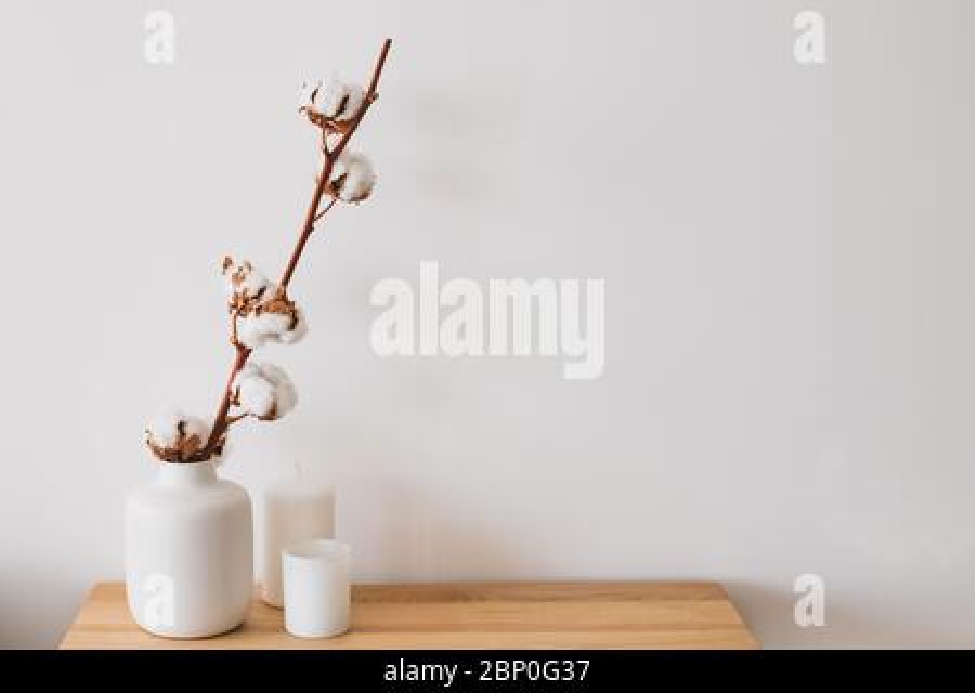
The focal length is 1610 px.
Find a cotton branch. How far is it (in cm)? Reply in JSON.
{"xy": [300, 243], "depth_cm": 158.2}
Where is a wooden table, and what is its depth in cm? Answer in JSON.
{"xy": [464, 616], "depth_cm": 160.9}
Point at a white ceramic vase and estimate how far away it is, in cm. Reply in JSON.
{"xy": [189, 553], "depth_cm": 152.2}
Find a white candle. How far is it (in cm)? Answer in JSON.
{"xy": [293, 525], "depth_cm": 161.8}
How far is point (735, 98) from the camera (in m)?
1.687
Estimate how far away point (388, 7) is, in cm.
166.1
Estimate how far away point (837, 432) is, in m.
1.720
